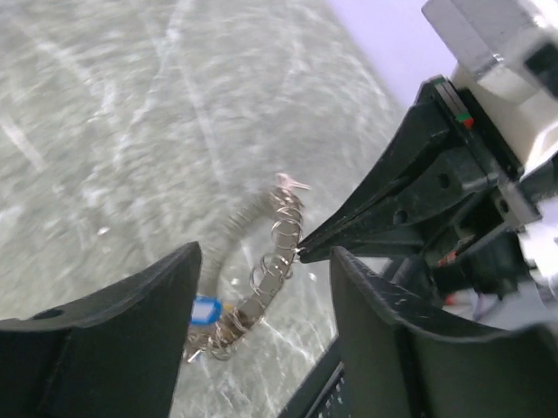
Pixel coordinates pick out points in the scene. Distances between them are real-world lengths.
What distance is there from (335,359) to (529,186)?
1.043 feet

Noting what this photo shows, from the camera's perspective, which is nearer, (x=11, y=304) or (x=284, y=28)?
(x=11, y=304)

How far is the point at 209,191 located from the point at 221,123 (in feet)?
0.32

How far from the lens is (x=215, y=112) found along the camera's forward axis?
1.487ft

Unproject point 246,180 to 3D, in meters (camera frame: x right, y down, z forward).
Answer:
(-0.040, -0.035, 0.440)

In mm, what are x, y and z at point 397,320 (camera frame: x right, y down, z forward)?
(25, 23, 73)

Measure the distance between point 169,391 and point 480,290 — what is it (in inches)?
19.47

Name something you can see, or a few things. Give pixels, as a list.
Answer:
- keyring (277,249)

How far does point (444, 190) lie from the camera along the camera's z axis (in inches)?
6.16

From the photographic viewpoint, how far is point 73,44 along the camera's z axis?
382 millimetres

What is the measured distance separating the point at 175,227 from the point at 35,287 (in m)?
0.13

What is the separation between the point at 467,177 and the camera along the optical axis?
0.15 metres

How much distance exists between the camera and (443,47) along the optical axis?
2.115 ft

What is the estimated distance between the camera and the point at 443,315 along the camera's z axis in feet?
0.26

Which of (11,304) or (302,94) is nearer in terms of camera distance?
(11,304)

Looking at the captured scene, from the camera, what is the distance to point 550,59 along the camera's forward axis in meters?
0.10

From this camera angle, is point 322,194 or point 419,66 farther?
point 419,66

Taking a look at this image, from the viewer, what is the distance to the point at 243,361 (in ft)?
1.18
